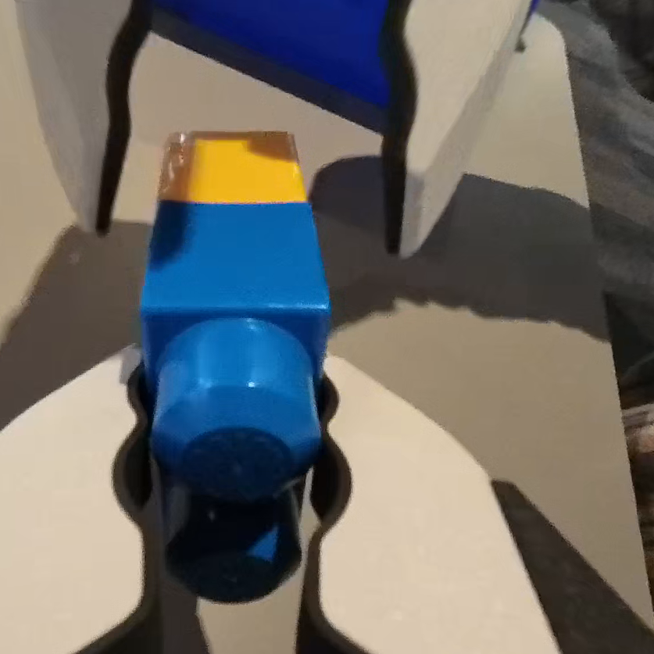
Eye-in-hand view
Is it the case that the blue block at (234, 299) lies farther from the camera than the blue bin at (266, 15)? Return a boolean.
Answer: false
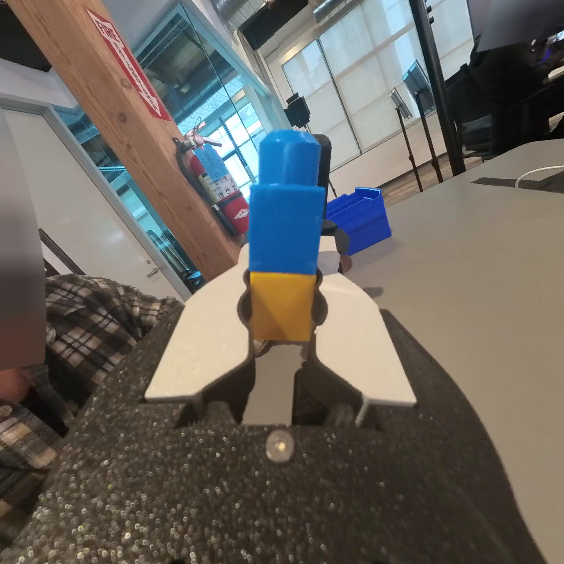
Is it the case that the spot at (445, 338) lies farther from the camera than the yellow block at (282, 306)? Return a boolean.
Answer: true
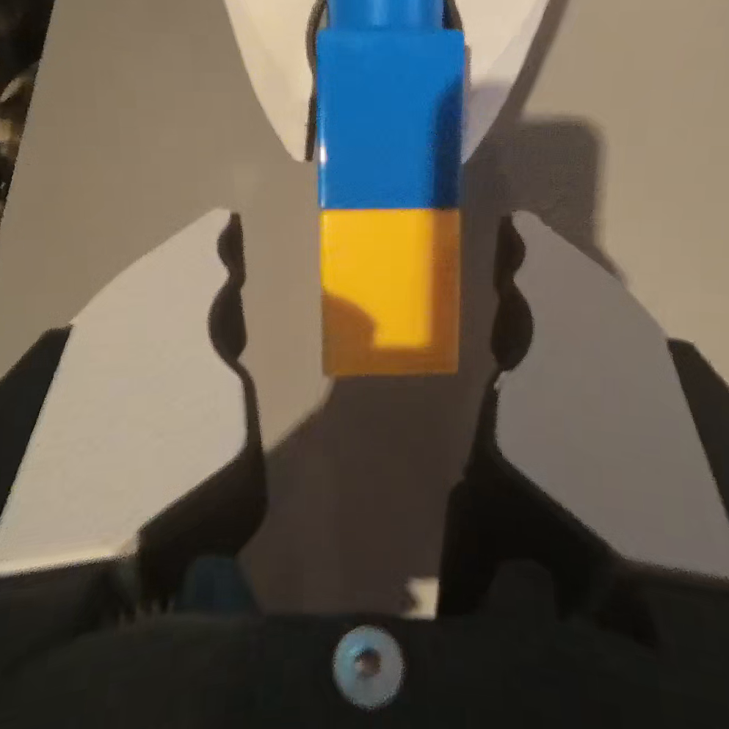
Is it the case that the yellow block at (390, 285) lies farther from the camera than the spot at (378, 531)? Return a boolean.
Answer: false
